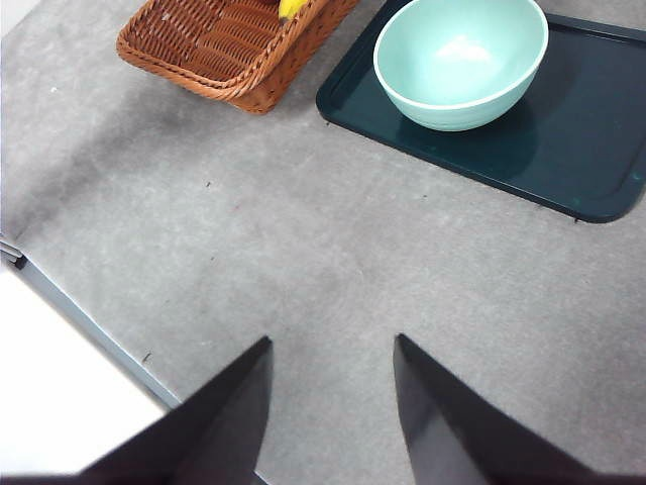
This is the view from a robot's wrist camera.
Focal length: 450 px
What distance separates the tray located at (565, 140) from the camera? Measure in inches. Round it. 13 inches
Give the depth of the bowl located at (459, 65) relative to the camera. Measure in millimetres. 376 millimetres
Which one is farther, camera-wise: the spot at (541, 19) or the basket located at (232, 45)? the basket located at (232, 45)
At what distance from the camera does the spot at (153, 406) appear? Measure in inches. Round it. 13 inches
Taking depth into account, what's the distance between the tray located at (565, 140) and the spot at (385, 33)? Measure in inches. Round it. 6 inches
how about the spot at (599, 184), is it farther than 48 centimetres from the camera nope
